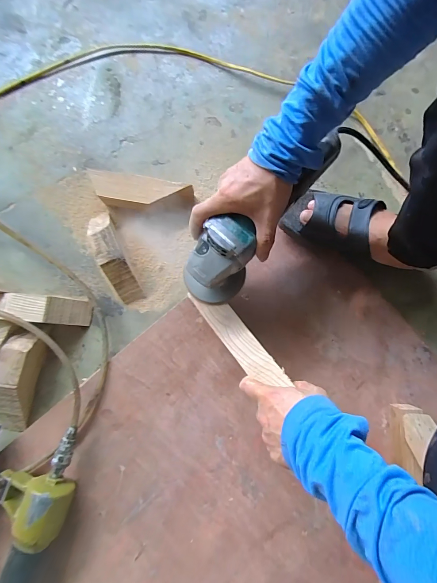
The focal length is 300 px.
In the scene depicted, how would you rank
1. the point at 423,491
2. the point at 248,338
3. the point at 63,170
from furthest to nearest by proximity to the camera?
the point at 63,170 → the point at 248,338 → the point at 423,491

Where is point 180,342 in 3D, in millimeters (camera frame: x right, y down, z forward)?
(-59, 79, 492)

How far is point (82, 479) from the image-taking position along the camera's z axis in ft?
1.522

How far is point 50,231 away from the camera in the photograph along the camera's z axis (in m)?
0.537

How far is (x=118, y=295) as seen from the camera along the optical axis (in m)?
0.508

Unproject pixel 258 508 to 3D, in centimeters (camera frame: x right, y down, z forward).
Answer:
(6.0, 31.2, 45.7)

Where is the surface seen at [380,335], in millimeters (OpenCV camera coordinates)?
(263, 70, 484)

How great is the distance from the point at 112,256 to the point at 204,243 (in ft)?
0.552

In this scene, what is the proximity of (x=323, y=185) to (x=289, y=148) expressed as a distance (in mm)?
263

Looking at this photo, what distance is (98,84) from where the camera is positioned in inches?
23.20

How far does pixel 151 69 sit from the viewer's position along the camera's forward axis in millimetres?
589

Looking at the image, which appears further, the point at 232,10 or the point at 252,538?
the point at 232,10

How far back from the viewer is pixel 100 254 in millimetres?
475

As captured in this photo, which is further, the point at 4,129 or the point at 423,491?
the point at 4,129

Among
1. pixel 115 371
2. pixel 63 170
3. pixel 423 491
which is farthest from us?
pixel 63 170

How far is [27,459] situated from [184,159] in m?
0.536

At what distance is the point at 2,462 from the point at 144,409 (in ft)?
0.682

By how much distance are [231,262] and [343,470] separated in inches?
9.48

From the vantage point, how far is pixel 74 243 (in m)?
0.532

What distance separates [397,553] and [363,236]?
36.7 centimetres

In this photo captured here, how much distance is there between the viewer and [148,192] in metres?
0.500

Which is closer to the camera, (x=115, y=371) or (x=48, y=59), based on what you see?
(x=115, y=371)

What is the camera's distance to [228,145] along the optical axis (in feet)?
1.817
